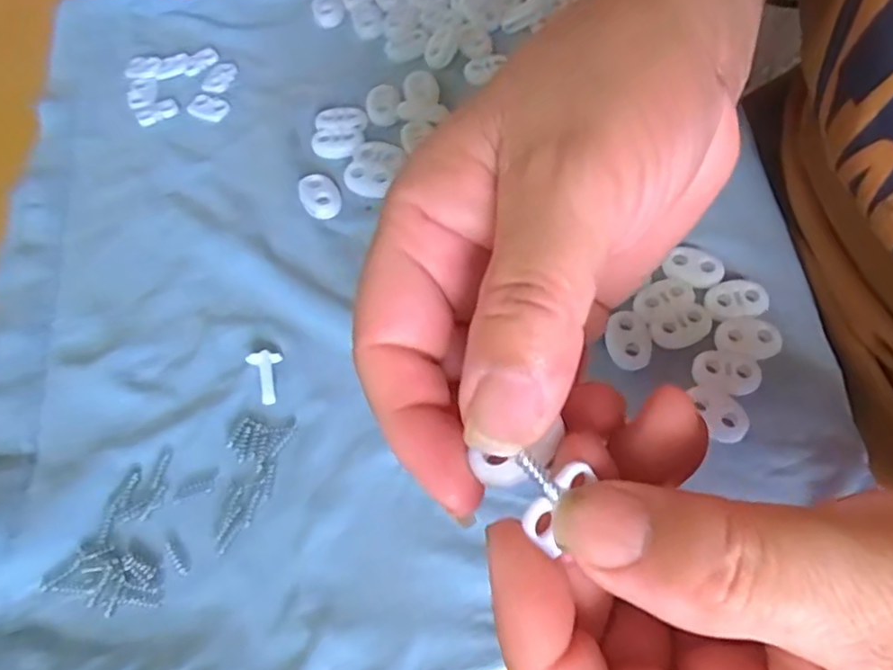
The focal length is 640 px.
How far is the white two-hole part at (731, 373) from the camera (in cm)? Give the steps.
Opposite edges: (692, 362), (761, 382)
Physical span ≈ 2.4 cm
Span in pixels = √((761 - 692)² + (382 - 362)²) = 72 px
Distance = focal length × physical span / span in pixels = 640 × 2.4 / 72 = 21.3 cm
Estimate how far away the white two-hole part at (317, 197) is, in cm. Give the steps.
Opposite edges: (320, 173), (320, 220)
Physical span ≈ 1.9 cm
Span in pixels = 220 - 173 = 47 px
Distance = focal length × physical span / span in pixels = 640 × 1.9 / 47 = 25.9 cm
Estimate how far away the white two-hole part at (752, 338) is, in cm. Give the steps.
Opposite edges: (716, 328), (782, 346)
Physical span ≈ 2.4 cm
Span in pixels = √((782 - 716)² + (346 - 328)²) = 68 px
Distance = focal length × physical span / span in pixels = 640 × 2.4 / 68 = 22.6 cm
